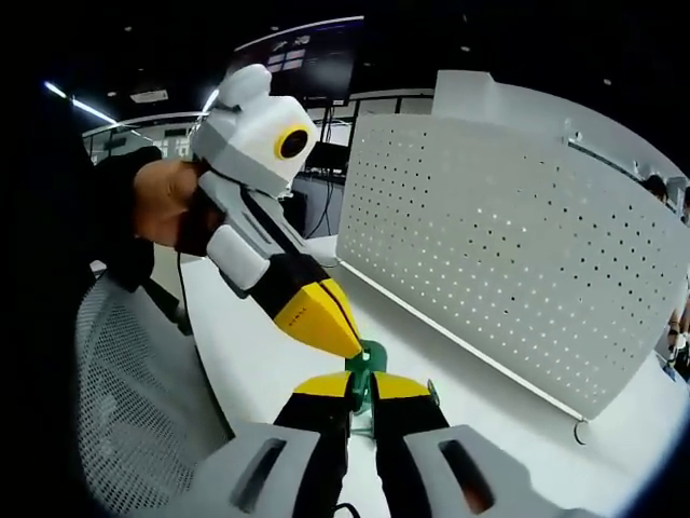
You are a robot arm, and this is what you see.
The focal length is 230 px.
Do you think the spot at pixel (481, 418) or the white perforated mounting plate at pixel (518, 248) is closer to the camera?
spot at pixel (481, 418)
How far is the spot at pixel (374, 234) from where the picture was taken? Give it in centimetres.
48.4
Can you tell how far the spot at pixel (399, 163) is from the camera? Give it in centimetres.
39.9
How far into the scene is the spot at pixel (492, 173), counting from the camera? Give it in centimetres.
27.9
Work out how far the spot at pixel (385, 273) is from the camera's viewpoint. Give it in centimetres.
48.0
